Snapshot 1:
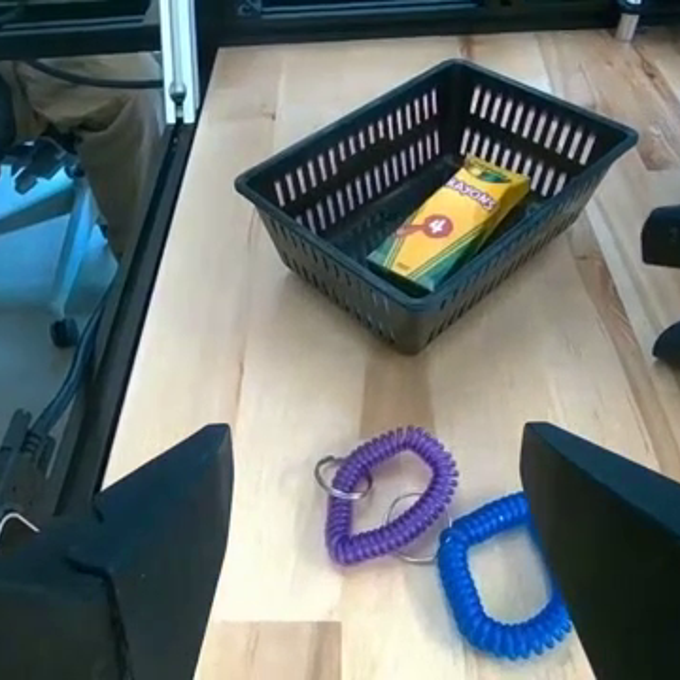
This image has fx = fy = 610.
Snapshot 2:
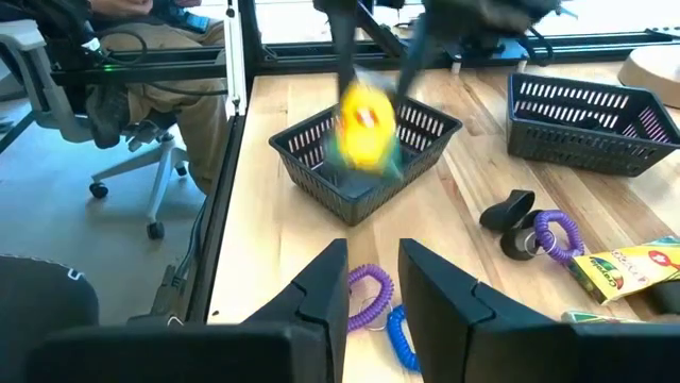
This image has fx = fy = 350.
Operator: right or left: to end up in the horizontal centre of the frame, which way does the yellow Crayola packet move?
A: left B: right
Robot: A
